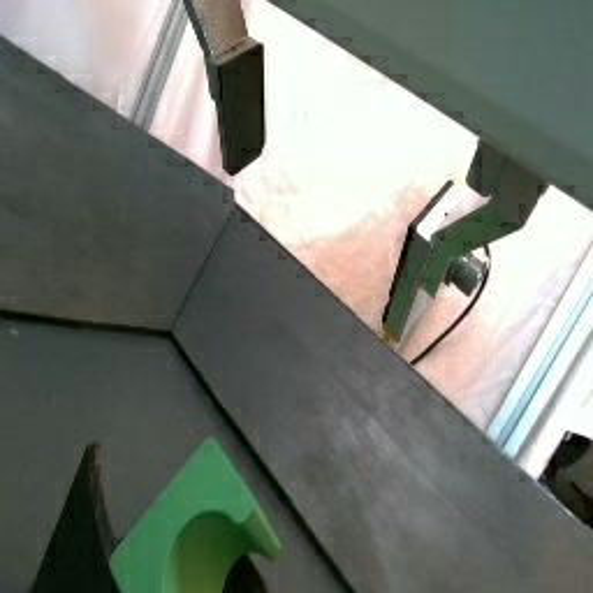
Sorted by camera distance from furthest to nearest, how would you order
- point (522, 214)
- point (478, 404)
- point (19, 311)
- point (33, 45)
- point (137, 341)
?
point (33, 45) > point (478, 404) > point (137, 341) > point (19, 311) > point (522, 214)

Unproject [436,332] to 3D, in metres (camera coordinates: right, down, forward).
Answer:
(0.220, 0.038, 0.541)

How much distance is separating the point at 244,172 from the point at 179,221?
0.824 ft

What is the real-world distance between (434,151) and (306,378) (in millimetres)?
331

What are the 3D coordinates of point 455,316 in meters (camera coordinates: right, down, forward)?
(0.242, 0.019, 0.529)

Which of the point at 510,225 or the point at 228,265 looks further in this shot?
the point at 228,265

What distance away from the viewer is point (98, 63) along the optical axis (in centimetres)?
86.7

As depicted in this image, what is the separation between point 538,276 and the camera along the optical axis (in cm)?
48.7

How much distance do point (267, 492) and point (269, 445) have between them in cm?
3.8

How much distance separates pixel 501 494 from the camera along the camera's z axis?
37.5 centimetres

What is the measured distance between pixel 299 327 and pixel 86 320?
0.836 ft

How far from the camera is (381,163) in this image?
1.937ft

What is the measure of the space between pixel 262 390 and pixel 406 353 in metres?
0.247

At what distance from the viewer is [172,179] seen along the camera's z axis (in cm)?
52.2

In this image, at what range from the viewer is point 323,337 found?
0.482 metres

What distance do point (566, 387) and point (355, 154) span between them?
39.4 cm

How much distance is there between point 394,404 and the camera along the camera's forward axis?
430 millimetres

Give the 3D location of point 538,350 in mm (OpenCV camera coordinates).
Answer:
(322, 51, 465)

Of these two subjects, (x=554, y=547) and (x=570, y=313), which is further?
(x=570, y=313)

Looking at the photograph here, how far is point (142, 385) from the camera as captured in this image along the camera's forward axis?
385mm

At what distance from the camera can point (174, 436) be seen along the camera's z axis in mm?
355

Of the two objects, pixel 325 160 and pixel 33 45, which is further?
pixel 33 45

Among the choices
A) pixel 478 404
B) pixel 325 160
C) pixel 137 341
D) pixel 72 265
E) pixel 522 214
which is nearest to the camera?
pixel 522 214
